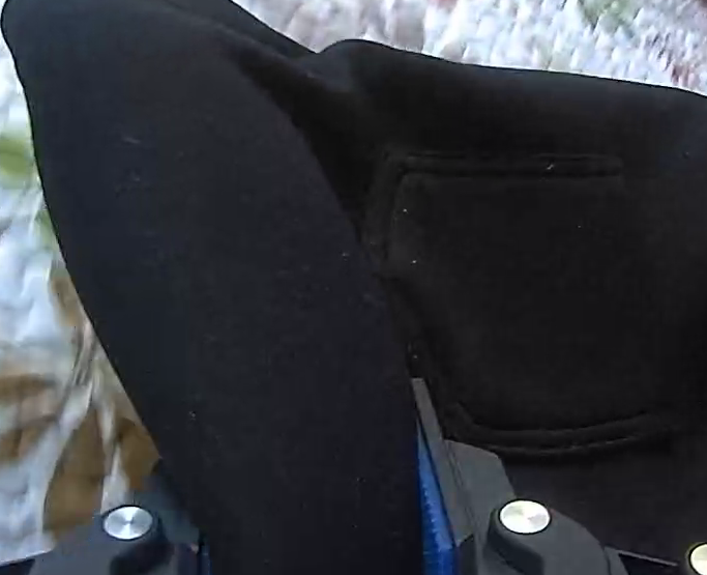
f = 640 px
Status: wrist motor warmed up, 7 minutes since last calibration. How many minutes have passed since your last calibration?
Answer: It has been 7 minutes since my last calibration.
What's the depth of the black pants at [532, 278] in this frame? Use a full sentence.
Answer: Along the camera's viewing axis, the black pants at [532, 278] is 185 millimeters out.
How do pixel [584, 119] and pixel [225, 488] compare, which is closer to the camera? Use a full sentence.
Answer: Between pixel [584, 119] and pixel [225, 488], the one that comes first in depth is pixel [225, 488].
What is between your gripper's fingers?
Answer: Part of a black piece of fabric is between my gripper's fingers.
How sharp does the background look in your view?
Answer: Blurry and soft.
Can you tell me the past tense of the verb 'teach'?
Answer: The past tense of 'teach' is 'taught'.
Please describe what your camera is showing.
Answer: A black garment with a stitched, pocket-like panel is between the gripper's fingers, above a pale, textured cover with green and brown patterning.
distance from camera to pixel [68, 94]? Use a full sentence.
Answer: Pixel [68, 94] has a depth from the camera of 123 millimeters.
